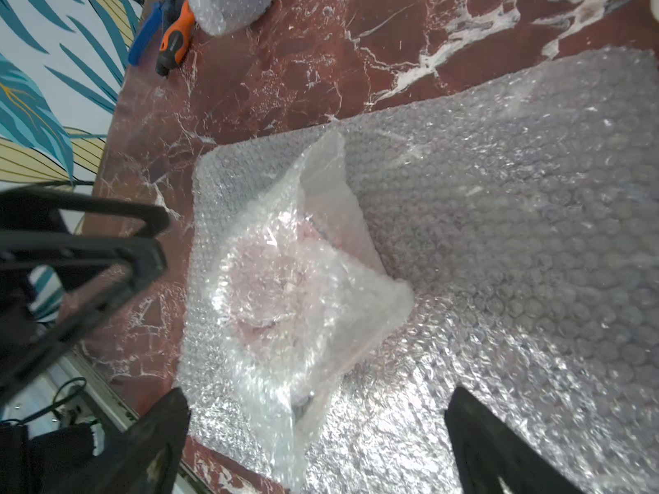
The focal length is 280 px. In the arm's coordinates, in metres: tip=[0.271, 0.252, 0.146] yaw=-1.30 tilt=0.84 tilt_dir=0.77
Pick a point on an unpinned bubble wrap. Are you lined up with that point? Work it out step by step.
Unpinned bubble wrap: at (516, 184)
Where the gripper would land if lowered straight down: (401, 357)
Gap right in the image ≈ 0.086 m
Gap up in the image ≈ 0.110 m
Image right, in the arm's axes = (cos(yaw), sin(yaw)) = (cos(-1.30), sin(-1.30)) = (0.267, -0.964)
Image up, in the arm's axes = (-sin(yaw), cos(yaw)) = (0.964, 0.267)
Move = gap right · image right + gap up · image up = 0.086 · (0.267, -0.964) + 0.110 · (0.964, 0.267) = (0.129, -0.054) m
Goal = tip + move = (0.271, 0.252) + (0.129, -0.054) = (0.400, 0.198) m
Distance to move = √(0.129² + (-0.054)²) = 0.140 m
Lined up (within 0.02 m)? 0.140 ≥ 0.02, so no
